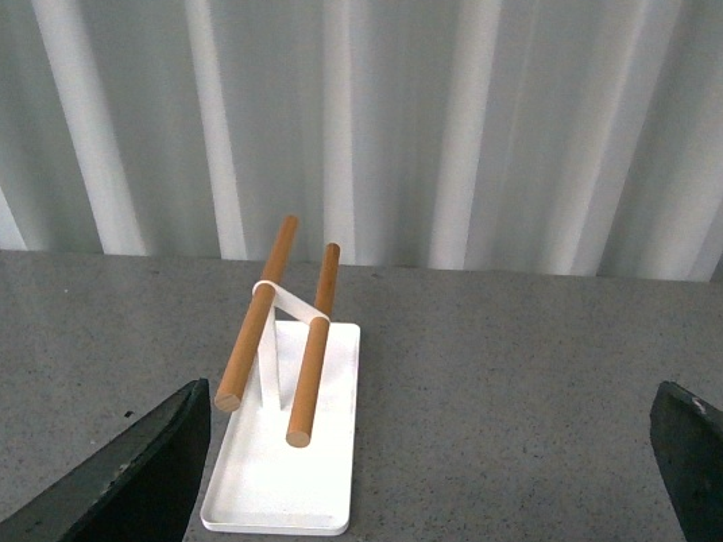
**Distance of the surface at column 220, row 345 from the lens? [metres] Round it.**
0.56 metres

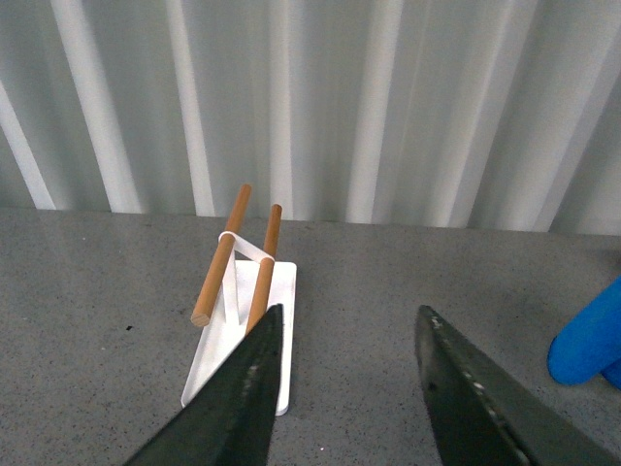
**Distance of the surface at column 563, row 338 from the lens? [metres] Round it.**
0.41 metres

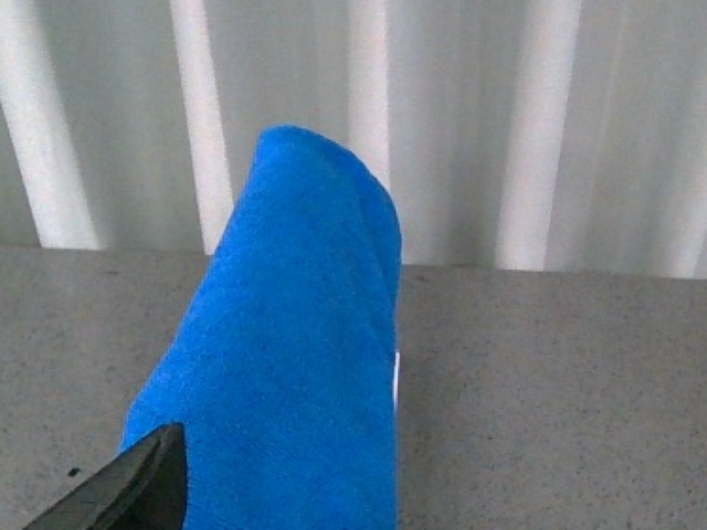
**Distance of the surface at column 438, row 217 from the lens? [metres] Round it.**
0.69 metres

